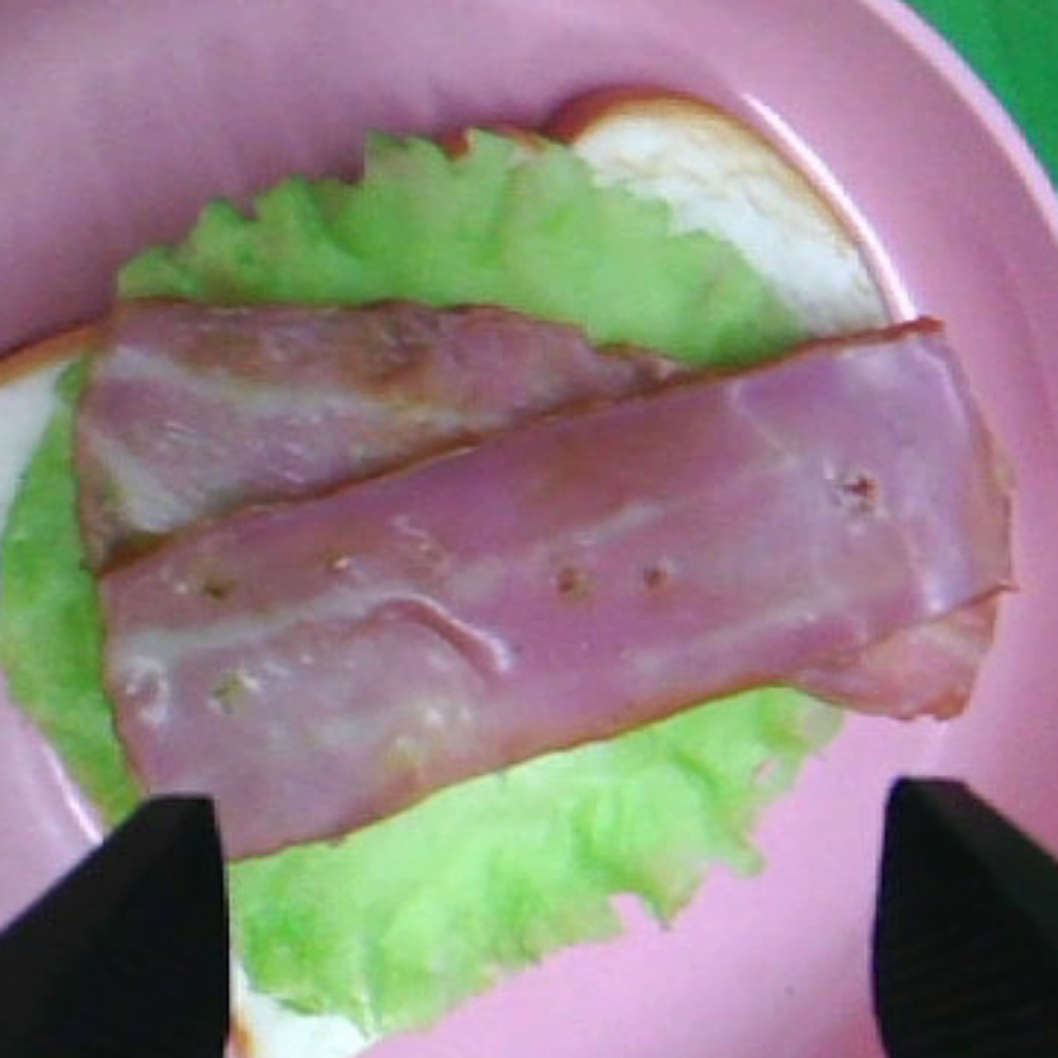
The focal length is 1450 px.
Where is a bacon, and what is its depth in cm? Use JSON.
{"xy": [580, 574], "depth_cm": 19.1}
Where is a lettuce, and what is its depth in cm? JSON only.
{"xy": [404, 918], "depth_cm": 19.8}
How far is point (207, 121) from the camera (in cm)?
19.2
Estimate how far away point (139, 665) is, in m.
0.176
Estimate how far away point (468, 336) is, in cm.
18.3
